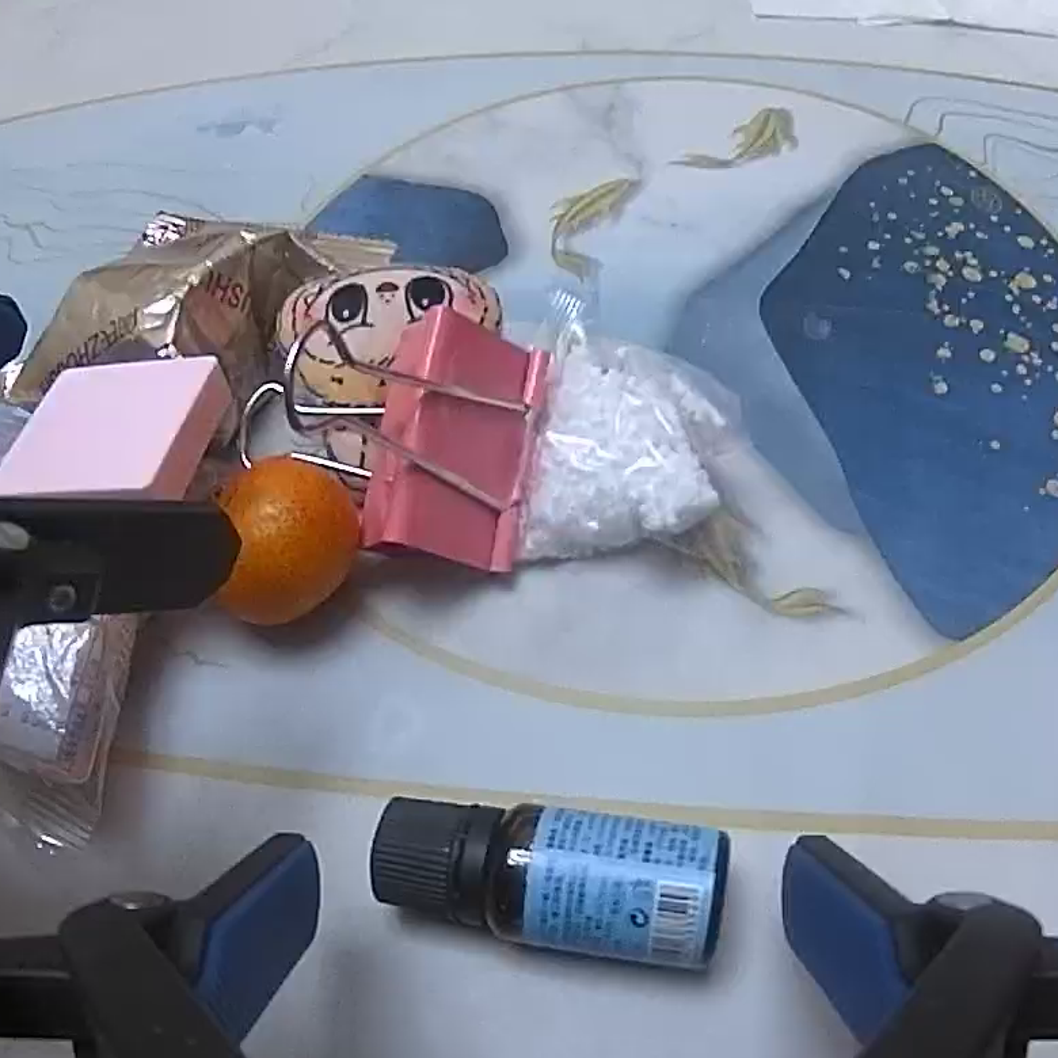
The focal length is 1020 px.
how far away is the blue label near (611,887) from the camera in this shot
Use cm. around 16.0cm
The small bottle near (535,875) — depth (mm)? around 163mm
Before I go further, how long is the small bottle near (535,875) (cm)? around 6.1cm
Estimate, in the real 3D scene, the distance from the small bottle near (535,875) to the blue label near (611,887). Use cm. around 1.3cm
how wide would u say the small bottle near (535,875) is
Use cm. around 2.4cm
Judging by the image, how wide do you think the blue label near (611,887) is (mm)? around 31mm
